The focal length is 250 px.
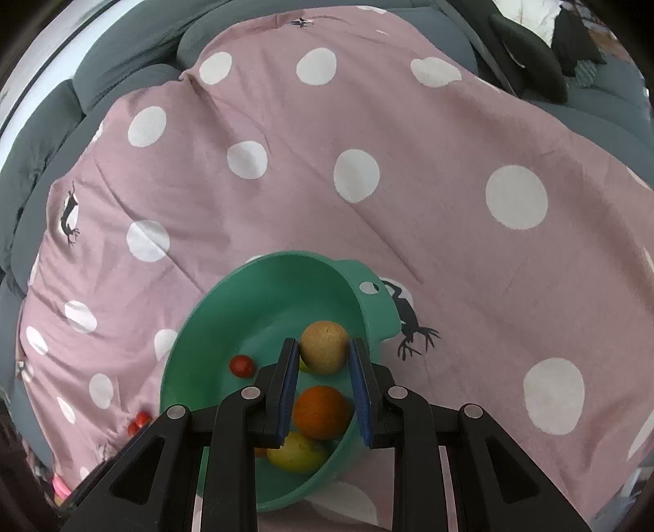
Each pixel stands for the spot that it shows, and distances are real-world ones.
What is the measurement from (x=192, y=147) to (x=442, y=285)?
37.0cm

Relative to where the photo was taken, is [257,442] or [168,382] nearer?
[257,442]

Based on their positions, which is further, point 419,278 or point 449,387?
point 419,278

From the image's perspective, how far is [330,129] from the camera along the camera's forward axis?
0.290 m

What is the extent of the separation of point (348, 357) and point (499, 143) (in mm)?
256

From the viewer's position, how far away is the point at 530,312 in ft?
0.538

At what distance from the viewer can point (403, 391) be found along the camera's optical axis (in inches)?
3.10

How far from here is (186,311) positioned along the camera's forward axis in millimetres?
357

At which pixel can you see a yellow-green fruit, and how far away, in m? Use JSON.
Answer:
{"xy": [296, 452], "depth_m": 0.146}

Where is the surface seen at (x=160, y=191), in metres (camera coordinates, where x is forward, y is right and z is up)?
(0.285, -0.234, 0.126)

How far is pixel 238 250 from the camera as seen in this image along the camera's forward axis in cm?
36.3

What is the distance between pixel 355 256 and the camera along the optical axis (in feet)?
0.973

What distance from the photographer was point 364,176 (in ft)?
0.930

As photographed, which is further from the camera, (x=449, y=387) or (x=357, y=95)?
(x=357, y=95)

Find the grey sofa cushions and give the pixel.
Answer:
[102,82]

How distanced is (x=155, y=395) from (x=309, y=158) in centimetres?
41.9

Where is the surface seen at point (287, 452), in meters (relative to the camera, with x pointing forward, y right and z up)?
(0.146, -0.027, -0.122)

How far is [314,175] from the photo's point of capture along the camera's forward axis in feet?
1.058
